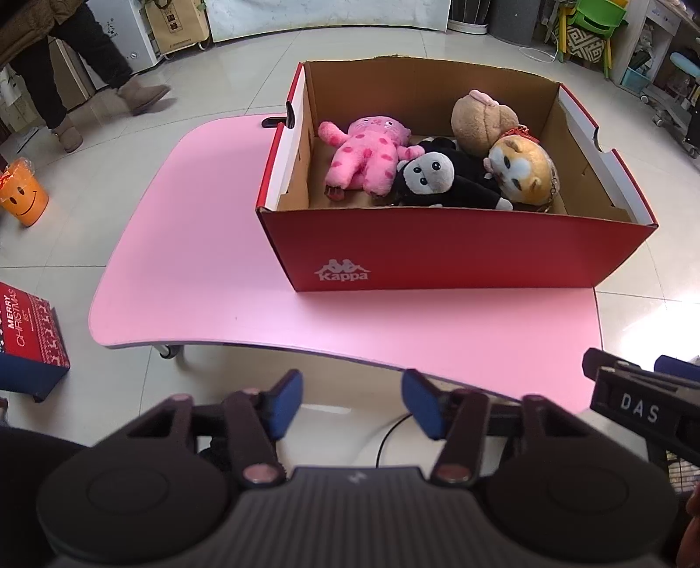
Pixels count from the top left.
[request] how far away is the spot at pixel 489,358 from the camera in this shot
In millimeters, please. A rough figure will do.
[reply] 265
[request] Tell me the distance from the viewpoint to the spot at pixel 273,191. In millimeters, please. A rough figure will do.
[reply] 211
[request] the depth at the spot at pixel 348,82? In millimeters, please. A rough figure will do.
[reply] 315
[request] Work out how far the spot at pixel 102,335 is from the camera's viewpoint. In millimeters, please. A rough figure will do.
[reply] 286
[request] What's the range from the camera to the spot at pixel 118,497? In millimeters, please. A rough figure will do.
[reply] 42
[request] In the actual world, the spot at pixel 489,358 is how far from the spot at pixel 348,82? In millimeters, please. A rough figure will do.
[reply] 332
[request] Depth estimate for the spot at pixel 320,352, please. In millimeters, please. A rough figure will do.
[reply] 276
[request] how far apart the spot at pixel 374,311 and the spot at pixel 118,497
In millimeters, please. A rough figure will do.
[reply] 255
